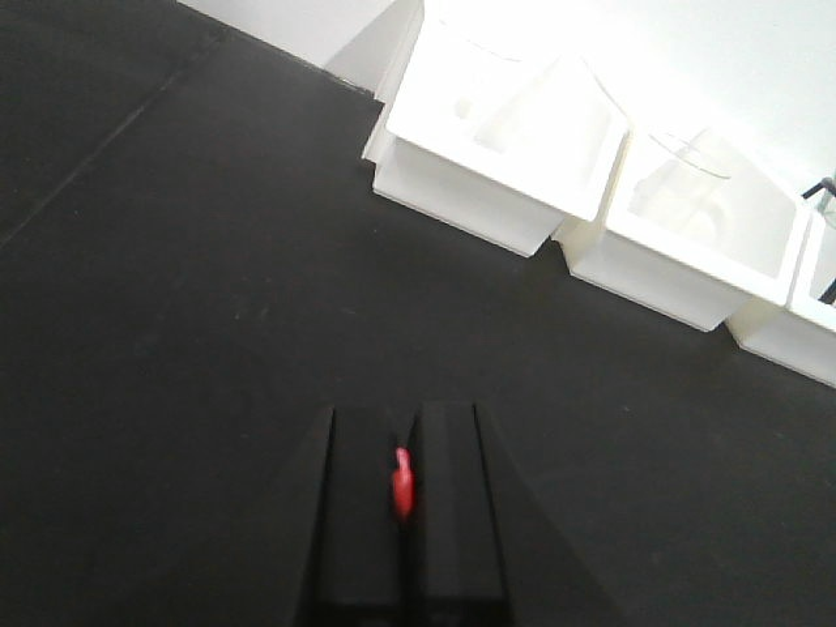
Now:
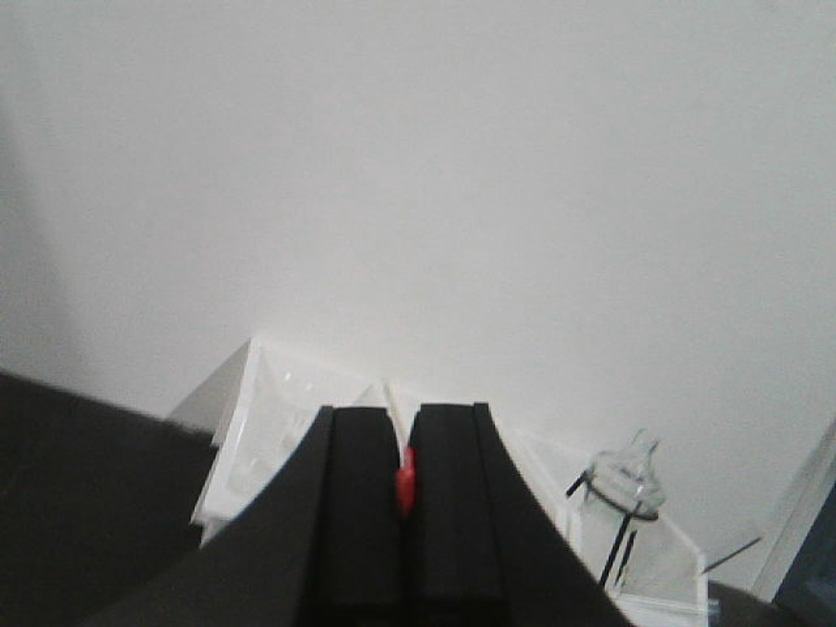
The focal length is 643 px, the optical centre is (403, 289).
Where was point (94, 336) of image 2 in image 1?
out of view
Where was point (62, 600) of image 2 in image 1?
[234, 199]
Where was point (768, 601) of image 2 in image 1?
out of view
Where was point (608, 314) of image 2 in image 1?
out of view
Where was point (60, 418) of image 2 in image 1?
[212, 40]
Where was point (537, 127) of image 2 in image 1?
out of view
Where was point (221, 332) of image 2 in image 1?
out of view
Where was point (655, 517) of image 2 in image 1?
out of view
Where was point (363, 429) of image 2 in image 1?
on the gripper
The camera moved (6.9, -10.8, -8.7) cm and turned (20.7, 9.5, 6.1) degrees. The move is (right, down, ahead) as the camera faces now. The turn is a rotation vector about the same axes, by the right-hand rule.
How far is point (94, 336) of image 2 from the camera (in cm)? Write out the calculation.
Same point in image 1: out of view, so can't triangulate
Depth by eye ≈ 65.9 cm
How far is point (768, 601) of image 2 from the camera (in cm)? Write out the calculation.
Same point in image 1: out of view, so can't triangulate
Depth by eye ≈ 88.4 cm
